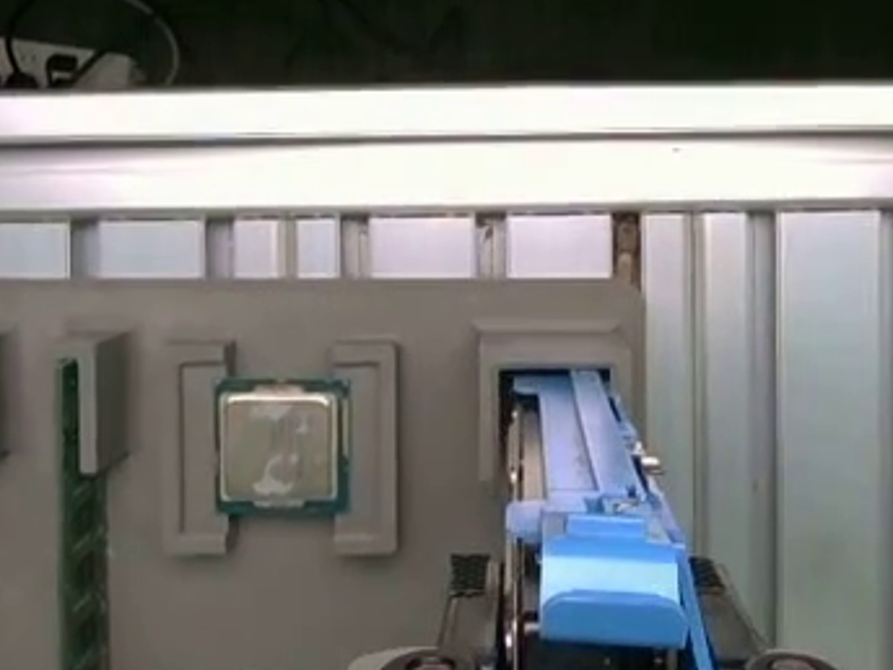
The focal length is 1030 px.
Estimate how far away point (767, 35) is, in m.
1.152
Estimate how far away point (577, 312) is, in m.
0.295
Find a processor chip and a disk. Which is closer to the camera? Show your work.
Processor chip: at (284, 442), depth ≈ 28.2 cm
Disk: at (593, 473), depth ≈ 18.0 cm
Compare the depths: 18.0 < 28.2
Answer: disk
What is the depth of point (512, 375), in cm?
27.6
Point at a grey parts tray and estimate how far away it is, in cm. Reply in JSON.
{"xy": [424, 606], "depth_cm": 29.5}
